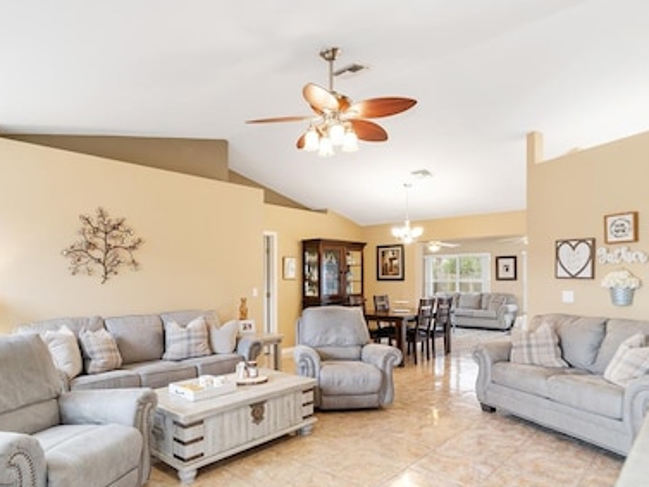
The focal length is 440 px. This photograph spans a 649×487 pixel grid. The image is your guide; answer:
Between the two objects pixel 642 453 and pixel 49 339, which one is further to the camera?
pixel 49 339

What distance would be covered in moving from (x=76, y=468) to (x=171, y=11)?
2.50m

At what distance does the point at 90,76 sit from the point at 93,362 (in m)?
2.34

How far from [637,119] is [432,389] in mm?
3683

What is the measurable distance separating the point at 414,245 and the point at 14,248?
6.73 meters

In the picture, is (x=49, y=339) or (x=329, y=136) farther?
(x=49, y=339)

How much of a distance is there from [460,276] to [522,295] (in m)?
1.64

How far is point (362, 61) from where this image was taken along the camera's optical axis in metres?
3.59

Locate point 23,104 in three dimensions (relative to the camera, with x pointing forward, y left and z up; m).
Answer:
(3.48, 2.44, 1.10)

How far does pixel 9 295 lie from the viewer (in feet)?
12.1

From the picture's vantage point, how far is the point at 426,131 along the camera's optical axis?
212 inches

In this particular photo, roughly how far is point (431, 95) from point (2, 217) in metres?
4.17

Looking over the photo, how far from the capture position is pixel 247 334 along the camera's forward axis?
5.01 m

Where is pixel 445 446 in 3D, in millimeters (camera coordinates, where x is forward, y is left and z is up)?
(3236, -902, -1556)

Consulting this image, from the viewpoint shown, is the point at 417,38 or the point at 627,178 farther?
the point at 627,178

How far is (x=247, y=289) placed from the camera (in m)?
5.77

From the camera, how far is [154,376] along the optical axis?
3.76 metres

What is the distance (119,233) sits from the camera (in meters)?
4.55

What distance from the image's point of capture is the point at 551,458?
3.06 m

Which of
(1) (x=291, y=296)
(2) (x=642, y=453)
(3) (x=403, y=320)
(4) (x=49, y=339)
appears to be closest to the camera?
(2) (x=642, y=453)

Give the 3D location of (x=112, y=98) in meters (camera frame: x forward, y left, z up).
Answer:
(3.72, 1.81, 1.20)

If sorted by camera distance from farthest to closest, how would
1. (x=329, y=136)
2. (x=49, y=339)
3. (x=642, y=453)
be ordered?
(x=49, y=339), (x=329, y=136), (x=642, y=453)

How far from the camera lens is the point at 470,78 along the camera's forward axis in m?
4.23
